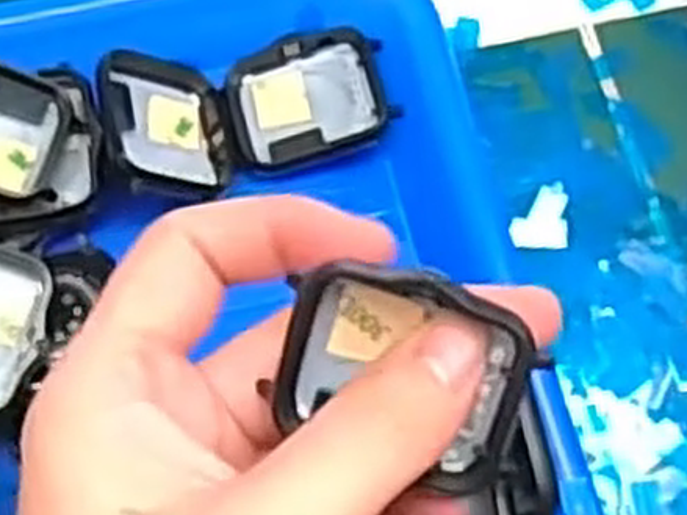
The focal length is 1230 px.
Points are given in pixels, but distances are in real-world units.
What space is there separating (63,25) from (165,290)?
0.463 ft

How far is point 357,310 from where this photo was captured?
228 millimetres

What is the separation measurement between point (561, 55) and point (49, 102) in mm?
153

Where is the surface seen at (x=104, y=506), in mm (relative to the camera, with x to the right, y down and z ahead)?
(-40, 41, 201)

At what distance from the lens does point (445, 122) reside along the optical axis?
0.338m

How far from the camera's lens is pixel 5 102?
13.33 inches

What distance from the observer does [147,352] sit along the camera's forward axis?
0.223m

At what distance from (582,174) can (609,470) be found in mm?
87

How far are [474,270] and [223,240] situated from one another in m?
0.106

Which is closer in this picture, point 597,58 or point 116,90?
point 116,90

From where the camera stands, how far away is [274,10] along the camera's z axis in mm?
360

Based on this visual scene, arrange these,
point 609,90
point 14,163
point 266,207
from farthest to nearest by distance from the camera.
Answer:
point 609,90 > point 14,163 > point 266,207

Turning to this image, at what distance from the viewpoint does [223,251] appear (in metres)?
0.236

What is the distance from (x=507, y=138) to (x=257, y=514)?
19.9 cm

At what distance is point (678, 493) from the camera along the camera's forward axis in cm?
32.9

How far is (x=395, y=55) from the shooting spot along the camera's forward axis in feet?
1.161

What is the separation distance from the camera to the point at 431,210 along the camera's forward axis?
1.108 feet

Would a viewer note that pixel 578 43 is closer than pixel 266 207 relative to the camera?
No

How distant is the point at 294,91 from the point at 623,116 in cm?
9.8

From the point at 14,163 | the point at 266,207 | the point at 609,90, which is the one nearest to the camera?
the point at 266,207

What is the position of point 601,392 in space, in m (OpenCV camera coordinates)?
(0.070, 0.037, 0.338)

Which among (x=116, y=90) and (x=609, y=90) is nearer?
(x=116, y=90)

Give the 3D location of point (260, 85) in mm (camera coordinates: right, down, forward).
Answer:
(-24, -50, 362)
